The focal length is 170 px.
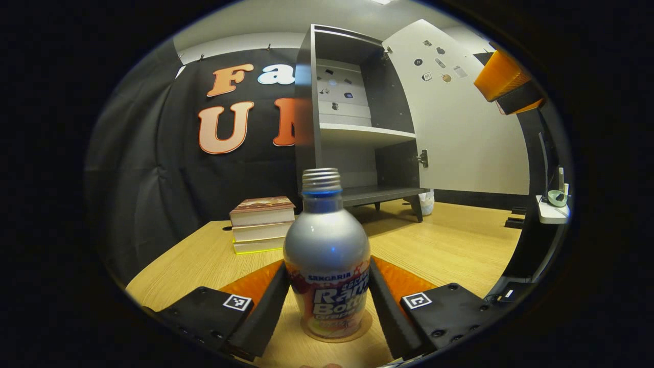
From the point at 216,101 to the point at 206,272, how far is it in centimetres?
92.1

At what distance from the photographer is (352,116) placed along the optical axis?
27.63 inches

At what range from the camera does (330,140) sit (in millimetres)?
497

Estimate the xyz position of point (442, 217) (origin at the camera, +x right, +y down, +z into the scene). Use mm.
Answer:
(471, 140, 518)

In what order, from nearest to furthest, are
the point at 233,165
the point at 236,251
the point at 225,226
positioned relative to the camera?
the point at 236,251
the point at 225,226
the point at 233,165

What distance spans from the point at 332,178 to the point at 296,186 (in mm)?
703

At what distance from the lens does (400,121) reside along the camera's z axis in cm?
54.3

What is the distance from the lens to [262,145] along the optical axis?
73.6cm

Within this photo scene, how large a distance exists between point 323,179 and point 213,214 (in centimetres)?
84.2

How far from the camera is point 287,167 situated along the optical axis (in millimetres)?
775

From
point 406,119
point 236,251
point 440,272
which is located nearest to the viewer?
point 440,272

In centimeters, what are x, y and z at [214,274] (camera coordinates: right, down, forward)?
(-24.5, 22.2, 25.2)

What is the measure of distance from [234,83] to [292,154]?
0.645 metres

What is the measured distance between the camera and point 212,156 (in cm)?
67.2

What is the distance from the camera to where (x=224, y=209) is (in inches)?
27.97

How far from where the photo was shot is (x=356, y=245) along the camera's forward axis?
0.328 feet

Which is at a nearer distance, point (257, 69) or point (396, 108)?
point (396, 108)

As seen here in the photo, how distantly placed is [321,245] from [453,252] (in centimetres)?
38.5

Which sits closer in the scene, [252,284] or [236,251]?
[252,284]

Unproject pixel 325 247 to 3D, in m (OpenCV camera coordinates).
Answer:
(0.000, 0.043, 0.094)

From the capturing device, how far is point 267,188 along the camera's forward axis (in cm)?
75.9

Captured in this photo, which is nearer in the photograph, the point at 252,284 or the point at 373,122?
the point at 252,284

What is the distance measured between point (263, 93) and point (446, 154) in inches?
35.85
